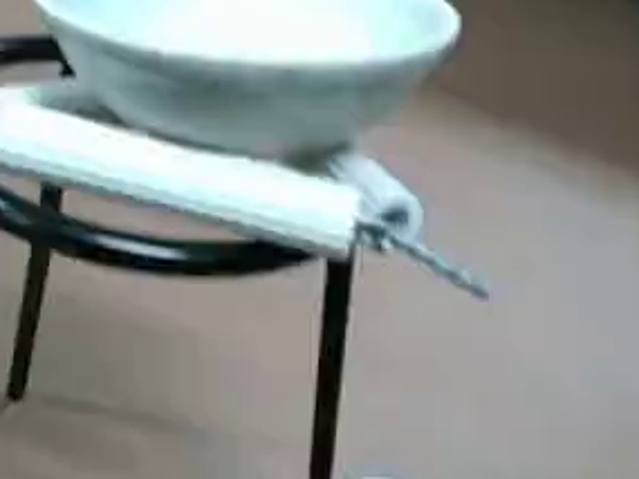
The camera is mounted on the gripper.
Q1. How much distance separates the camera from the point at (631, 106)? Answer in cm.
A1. 72.8 cm

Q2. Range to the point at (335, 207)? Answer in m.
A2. 0.127 m

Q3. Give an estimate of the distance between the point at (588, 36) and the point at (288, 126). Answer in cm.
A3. 85.4 cm

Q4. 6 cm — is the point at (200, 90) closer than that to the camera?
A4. no

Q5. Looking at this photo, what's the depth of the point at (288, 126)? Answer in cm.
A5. 12.5 cm

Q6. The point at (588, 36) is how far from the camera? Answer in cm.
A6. 90.8 cm

